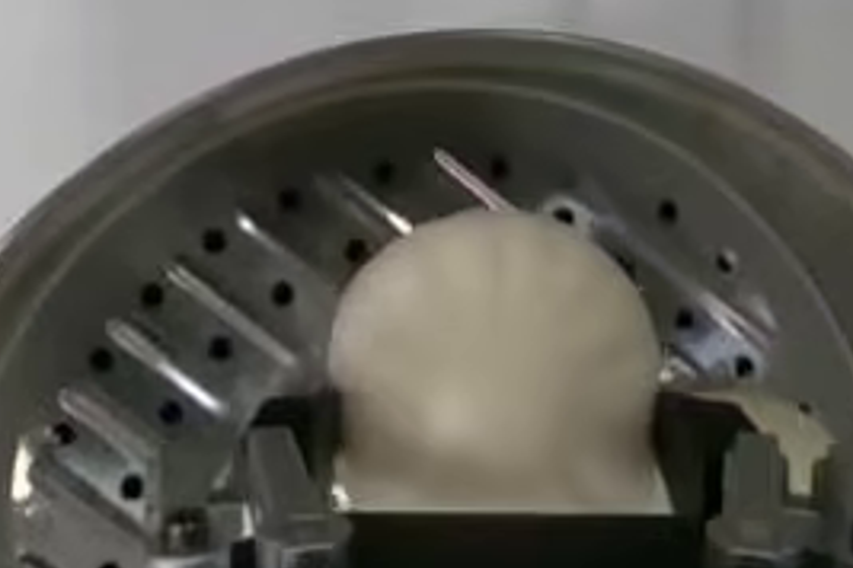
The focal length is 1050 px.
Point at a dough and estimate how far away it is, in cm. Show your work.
Pixel: (493, 352)
Opposite edges: (330, 362), (659, 362)
Apparent size = 659 - 330 = 329 px
True size: about 7.4 cm
Depth = focal length * true size / apparent size = 1050 * 7.4 / 329 = 23.6 cm
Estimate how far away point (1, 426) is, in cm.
28.4
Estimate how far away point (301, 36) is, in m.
0.453
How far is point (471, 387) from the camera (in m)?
0.225
